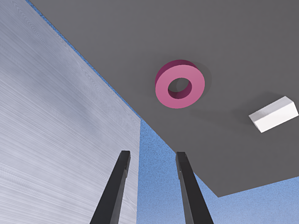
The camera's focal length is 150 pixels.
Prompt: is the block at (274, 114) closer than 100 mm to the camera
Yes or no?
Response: no

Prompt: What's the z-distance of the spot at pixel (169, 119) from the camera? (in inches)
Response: about 9.9 in

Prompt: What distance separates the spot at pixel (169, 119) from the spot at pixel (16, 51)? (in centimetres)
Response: about 55.8 cm

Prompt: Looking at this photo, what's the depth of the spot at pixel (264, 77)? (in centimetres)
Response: about 20.7 cm

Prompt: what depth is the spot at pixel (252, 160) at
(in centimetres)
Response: about 33.4 cm

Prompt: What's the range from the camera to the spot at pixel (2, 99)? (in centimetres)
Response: about 38.1 cm

